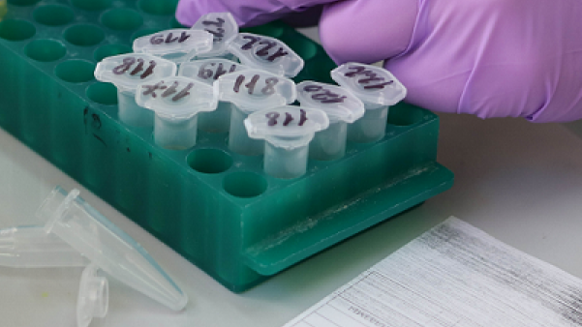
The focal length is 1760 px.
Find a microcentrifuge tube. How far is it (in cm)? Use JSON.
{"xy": [372, 98], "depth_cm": 48.6}
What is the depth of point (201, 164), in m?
0.49
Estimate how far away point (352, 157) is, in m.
0.48
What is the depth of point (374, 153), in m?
0.49
